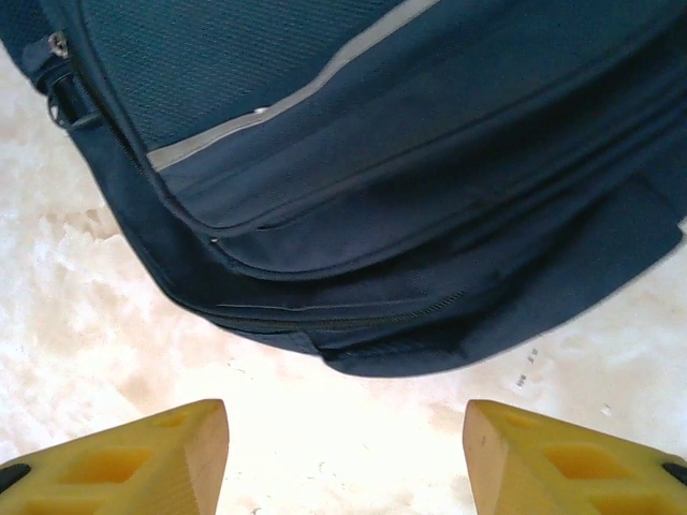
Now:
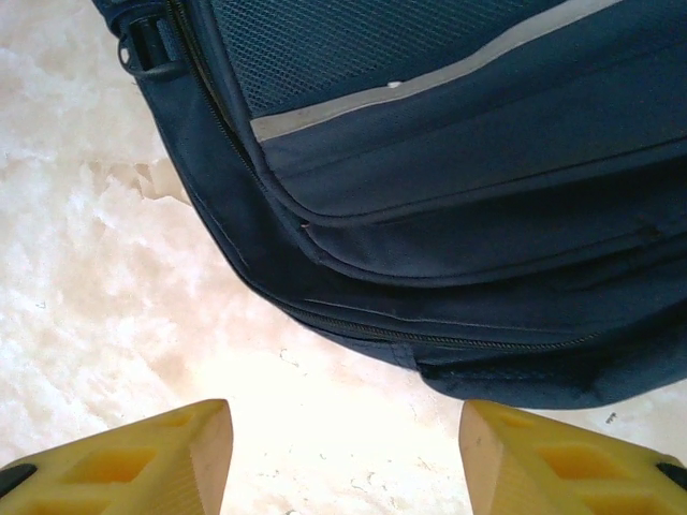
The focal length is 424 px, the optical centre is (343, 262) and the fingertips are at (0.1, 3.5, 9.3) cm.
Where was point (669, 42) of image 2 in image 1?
[461, 46]
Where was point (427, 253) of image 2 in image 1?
[315, 248]
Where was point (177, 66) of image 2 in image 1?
[96, 115]
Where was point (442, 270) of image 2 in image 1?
[330, 261]
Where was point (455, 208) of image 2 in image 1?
[329, 205]
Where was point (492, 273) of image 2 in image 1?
[369, 257]
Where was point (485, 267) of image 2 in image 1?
[363, 253]
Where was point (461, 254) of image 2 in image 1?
[342, 245]
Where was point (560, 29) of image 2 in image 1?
[376, 45]
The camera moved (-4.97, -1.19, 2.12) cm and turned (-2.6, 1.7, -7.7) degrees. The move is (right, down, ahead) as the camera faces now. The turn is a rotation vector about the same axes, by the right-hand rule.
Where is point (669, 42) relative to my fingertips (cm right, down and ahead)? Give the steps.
Match in image 1: (461, 46)
Lens distortion: small
Corrected for the turn = (461, 46) rotated by (2.6, -1.7, 7.7) degrees = (480, 41)
Parallax in x = 480 − 669 = -189 px
Pixels from centre = 480 − 343 = 137 px
Depth = (focal length × move right − pixels from centre × move ahead) ÷ parallax = (424 × (-4.97) − 137 × 2.12) ÷ (-189) = (-2107.28 − 290.44) ÷ (-189) = -2397.72 ÷ (-189) = 12.7 cm
Right of the camera ≈ 9.9 cm
Down from the camera ≈ -6.7 cm
From the fingertips = (right, down, depth) − fingertips = (9.9, -6.7, 12.7) − (0.1, 3.5, 9.3) = (9.8, -10.2, 3.4) cm
Would the fingertips close on that exact spot? no
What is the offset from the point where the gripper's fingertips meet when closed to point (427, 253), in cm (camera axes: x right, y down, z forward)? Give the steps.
Match in image 1: (315, 248)
Lens distortion: small
Corrected for the turn = (315, 248) rotated by (2.6, -1.7, 7.7) degrees = (306, 224)
Parallax in x = 306 − 427 = -121 px
Pixels from centre = 306 − 343 = -37 px
Depth = (focal length × move right − pixels from centre × move ahead) ÷ parallax = (424 × (-4.97) − (-37) × 2.12) ÷ (-121) = (-2107.28 − (-78.44)) ÷ (-121) = -2028.84 ÷ (-121) = 16.8 cm
Right of the camera = (x − centre x) × depth ÷ focal length = (427 − 343) × 16.8 ÷ 424 = 3.3 cm
Down from the camera = (y − centre y) × depth ÷ focal length = (253 − 262) × 16.8 ÷ 424 = -0.4 cm
From the fingertips = (right, down, depth) − fingertips = (3.3, -0.4, 16.8) − (0.1, 3.5, 9.3) = (3.2, -3.9, 7.5) cm
Would the fingertips close on that exact spot? no
